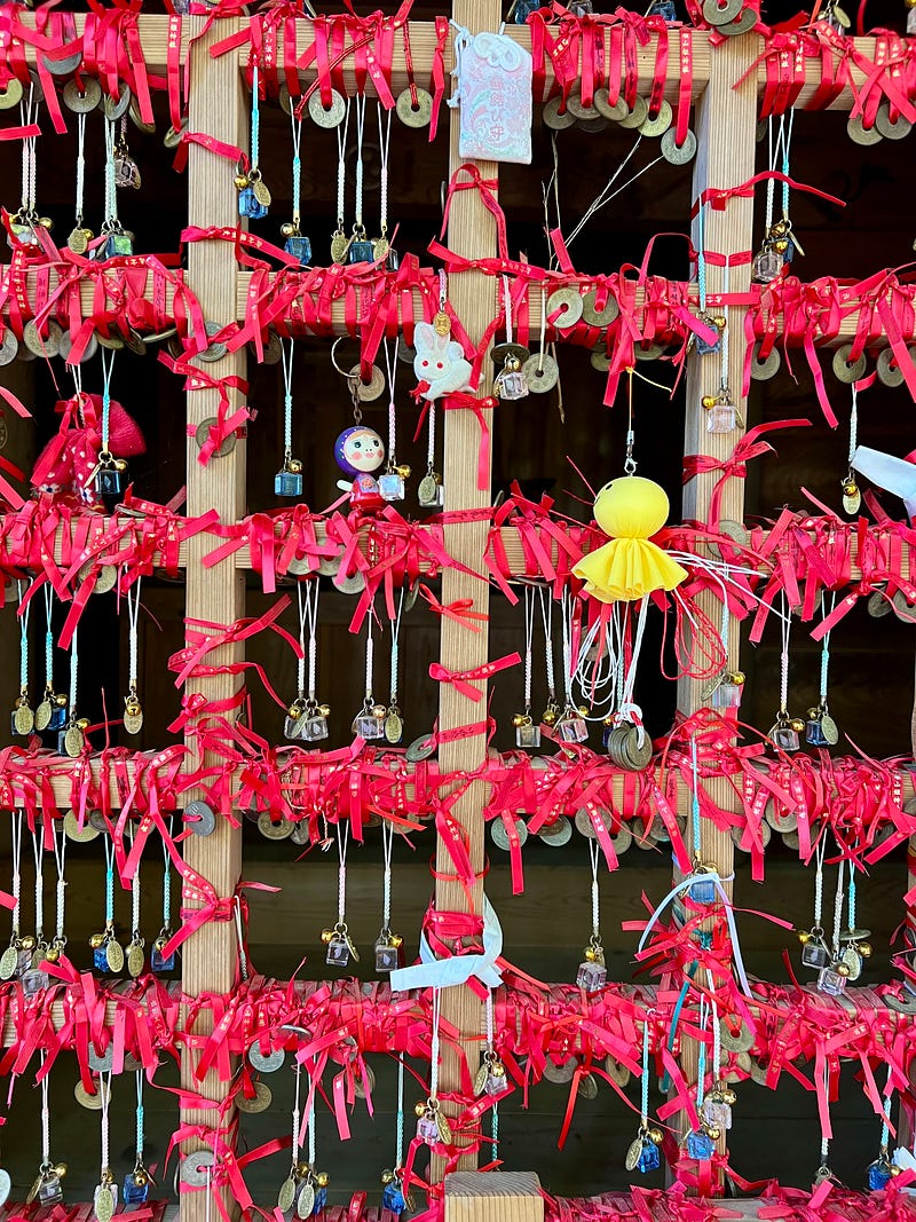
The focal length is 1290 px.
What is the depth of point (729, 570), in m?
0.77
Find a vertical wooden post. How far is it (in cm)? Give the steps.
Pixel: (721, 239)
Endpoints: (693, 1075), (729, 41)
Size in the image = √((729 - 693)² + (1075 - 41)²) = 1035 px
Real size ≈ 61.7 cm
Depth = focal length × real size / size in the image = 1290 × 61.7 / 1035 = 76.9 cm
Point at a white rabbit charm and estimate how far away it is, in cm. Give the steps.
Pixel: (439, 363)
Endpoints: (423, 323), (450, 394)
Size in the image = √((450 - 423)² + (394 - 323)²) = 76 px
Real size ≈ 4.4 cm
Depth = focal length × real size / size in the image = 1290 × 4.4 / 76 = 74.7 cm
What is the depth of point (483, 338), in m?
0.76
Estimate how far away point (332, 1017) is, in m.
0.78
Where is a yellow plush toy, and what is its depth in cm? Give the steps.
Pixel: (629, 543)
Endpoints: (624, 601), (637, 475)
Size in the image = √((637 - 624)² + (601 - 475)²) = 127 px
Real size ≈ 7.3 cm
Depth = focal length × real size / size in the image = 1290 × 7.3 / 127 = 74.1 cm
